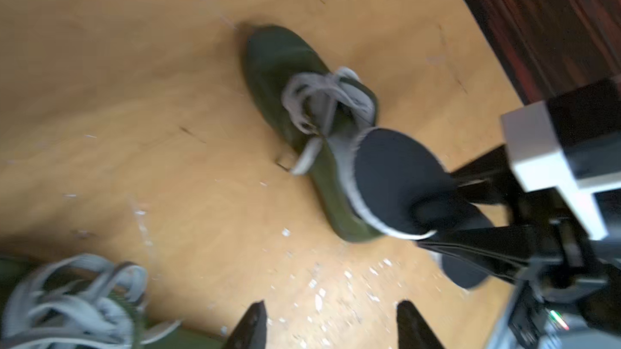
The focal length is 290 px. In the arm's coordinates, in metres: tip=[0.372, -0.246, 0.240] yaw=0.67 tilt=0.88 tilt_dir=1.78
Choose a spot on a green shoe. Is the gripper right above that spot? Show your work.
Green shoe: at (317, 106)
Where the gripper would land: (215, 267)
Error right in the picture: about 0.066 m
Error up in the picture: about 0.138 m
Picture right, in the arm's axes = (cos(yaw), sin(yaw)) = (cos(0.67), sin(0.67)) = (0.784, 0.621)
Picture up, in the arm's axes = (-sin(yaw), cos(yaw)) = (-0.621, 0.784)
Move = error right * picture right + error up * picture up = 0.066 * (0.784, 0.621) + 0.138 * (-0.621, 0.784) = (-0.034, 0.149) m
New position = tip + move = (0.372, -0.246) + (-0.034, 0.149) = (0.338, -0.097) m
Distance to move = sqrt((-0.034)^2 + 0.149^2) = 0.153 m
Lined up (within 0.02 m)? 0.153 >= 0.02, so no
